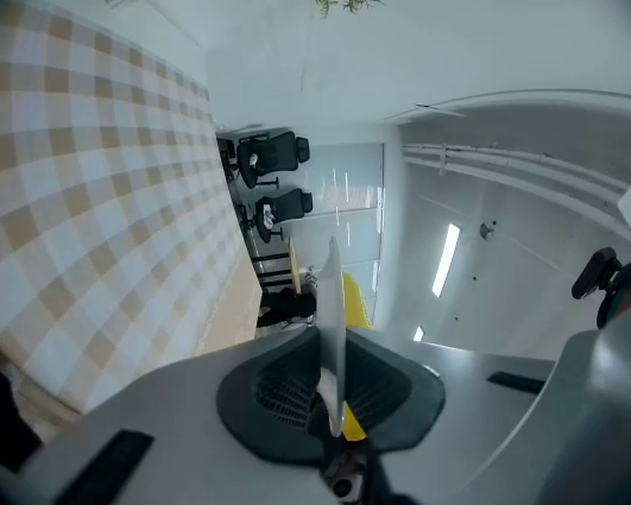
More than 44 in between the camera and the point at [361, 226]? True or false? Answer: True.
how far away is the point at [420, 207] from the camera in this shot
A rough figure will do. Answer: 245 cm.
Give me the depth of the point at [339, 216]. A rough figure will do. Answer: 245 cm.
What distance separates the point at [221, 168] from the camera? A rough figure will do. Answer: 47 cm.
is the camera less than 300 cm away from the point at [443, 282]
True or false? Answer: True.
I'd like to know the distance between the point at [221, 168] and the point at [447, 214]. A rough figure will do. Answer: 255 cm.
